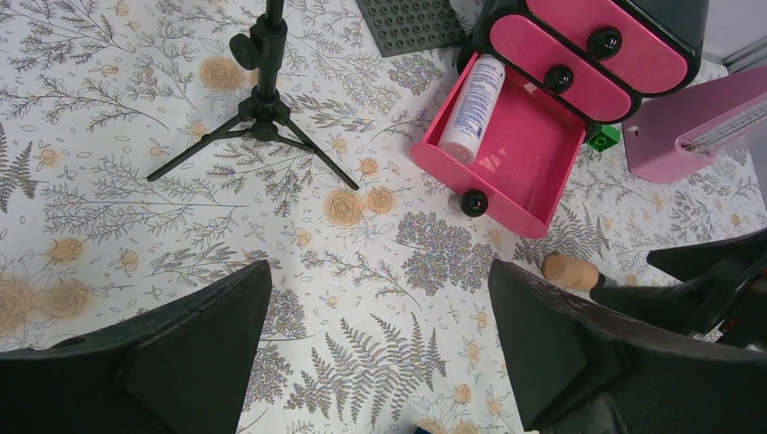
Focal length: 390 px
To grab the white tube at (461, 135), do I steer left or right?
Looks like right.
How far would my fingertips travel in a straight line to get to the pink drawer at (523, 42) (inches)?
About 14.4 inches straight-line.
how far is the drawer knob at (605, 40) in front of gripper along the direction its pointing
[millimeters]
About 275 millimeters along the axis.
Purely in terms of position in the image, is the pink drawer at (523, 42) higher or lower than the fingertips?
The pink drawer at (523, 42) is higher in the image.
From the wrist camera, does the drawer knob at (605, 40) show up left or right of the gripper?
Right for the drawer knob at (605, 40).
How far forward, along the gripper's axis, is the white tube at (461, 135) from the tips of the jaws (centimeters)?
About 24.9 centimeters.
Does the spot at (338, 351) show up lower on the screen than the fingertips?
Yes.
